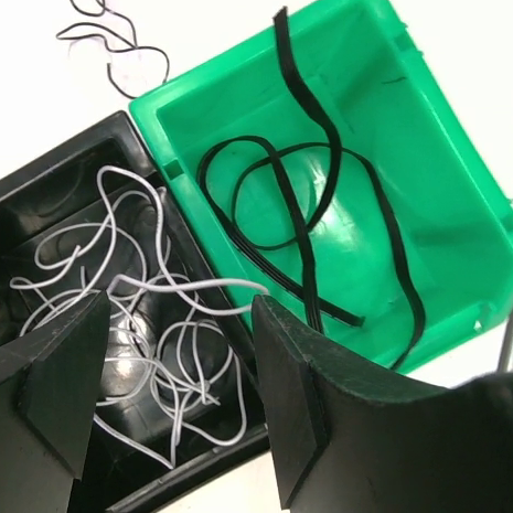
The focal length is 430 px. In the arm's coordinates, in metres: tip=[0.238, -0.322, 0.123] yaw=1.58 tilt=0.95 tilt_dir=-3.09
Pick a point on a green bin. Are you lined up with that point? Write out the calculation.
Green bin: at (471, 253)
Spot straight below the gripper: (187, 297)
Offset right in the picture ≈ 0.132 m
Offset up in the picture ≈ 0.020 m
Picture right, in the arm's axes = (cos(yaw), sin(yaw)) = (cos(1.58), sin(1.58)) = (-0.009, 1.000)
Picture up, in the arm's axes = (-sin(yaw), cos(yaw)) = (-1.000, -0.009)
Move = offset right × picture right + offset up × picture up = 0.132 × (-0.009, 1.000) + 0.020 × (-1.000, -0.009) = (-0.021, 0.132) m
Target = tip + move = (0.238, -0.322) + (-0.021, 0.132) = (0.217, -0.190) m
Distance to move = √((-0.021)² + 0.132²) = 0.134 m
Lined up (within 0.02 m)? 0.134 ≥ 0.02, so no
